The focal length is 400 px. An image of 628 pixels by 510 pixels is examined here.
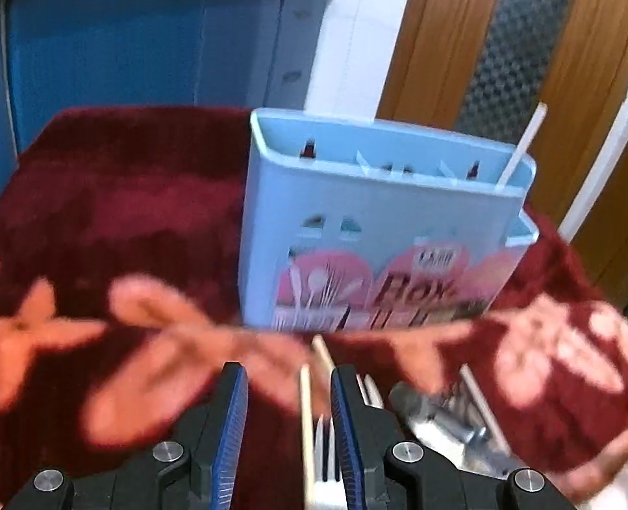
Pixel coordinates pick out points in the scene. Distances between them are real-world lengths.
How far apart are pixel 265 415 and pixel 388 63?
4.829 ft

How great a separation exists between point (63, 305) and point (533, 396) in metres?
0.312

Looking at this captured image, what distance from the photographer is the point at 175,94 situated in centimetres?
78.8

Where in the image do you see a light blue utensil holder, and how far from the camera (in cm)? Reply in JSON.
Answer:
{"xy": [385, 223], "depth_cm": 19.4}

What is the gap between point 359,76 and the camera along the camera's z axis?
1444 mm

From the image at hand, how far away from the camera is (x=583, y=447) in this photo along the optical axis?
0.198m

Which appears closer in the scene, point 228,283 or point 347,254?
point 347,254

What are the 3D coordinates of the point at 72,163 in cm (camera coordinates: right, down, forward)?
(-22.1, -8.7, 31.6)

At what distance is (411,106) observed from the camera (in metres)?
1.437

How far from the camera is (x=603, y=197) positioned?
1.156 metres

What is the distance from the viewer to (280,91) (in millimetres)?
1302

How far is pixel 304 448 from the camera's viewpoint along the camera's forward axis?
171mm

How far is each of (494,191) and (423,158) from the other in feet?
0.219

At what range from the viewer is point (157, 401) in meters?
0.176

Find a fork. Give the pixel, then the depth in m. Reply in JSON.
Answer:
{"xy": [324, 450], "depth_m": 0.175}

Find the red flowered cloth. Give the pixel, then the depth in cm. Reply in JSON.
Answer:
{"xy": [93, 242], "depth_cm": 25.2}

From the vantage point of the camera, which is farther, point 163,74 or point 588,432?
point 163,74

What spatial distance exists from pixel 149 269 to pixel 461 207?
198mm

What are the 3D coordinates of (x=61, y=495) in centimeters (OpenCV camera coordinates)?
(-5.0, 4.8, 5.8)

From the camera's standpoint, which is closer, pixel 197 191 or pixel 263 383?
pixel 263 383
